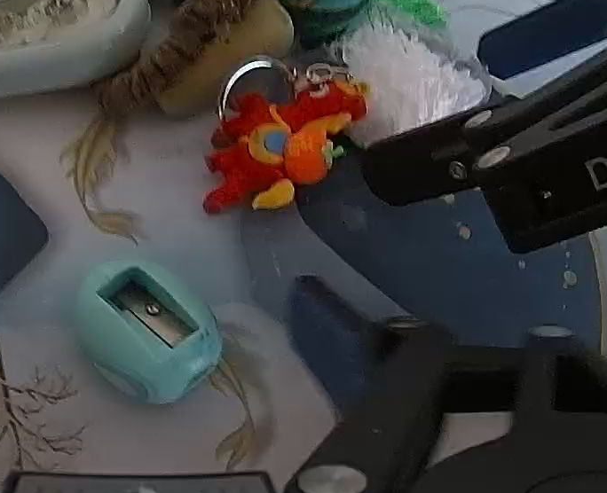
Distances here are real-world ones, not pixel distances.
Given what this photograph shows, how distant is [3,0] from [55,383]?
134 millimetres

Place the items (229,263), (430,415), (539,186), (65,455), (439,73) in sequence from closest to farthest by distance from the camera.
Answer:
(430,415) → (539,186) → (65,455) → (229,263) → (439,73)

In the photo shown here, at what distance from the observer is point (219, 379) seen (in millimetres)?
171

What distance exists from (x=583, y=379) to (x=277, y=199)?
11.7cm

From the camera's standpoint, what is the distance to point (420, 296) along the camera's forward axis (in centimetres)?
19.7

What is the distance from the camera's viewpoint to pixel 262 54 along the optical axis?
0.674 feet

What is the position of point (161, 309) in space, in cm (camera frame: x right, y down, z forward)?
(-3.5, 1.6, 16.2)

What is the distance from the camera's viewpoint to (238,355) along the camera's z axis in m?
0.176

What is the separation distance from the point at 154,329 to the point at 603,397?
0.353 ft

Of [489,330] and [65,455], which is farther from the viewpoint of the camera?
[489,330]

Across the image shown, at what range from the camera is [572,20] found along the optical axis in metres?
0.200

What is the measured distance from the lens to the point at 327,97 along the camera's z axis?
0.646 feet

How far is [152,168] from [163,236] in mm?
25

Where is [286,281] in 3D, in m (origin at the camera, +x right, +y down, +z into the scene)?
(-0.005, 0.010, 0.191)

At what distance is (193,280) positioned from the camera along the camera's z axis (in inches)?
7.26

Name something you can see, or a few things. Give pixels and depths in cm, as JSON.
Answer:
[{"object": "grey-green case", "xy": [32, 46], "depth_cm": 18.7}, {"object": "red-orange plush keychain", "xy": [279, 144], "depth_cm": 19.3}, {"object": "teal pencil sharpener", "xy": [147, 341], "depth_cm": 15.3}]

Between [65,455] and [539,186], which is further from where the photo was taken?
[65,455]

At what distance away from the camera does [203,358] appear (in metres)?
0.155
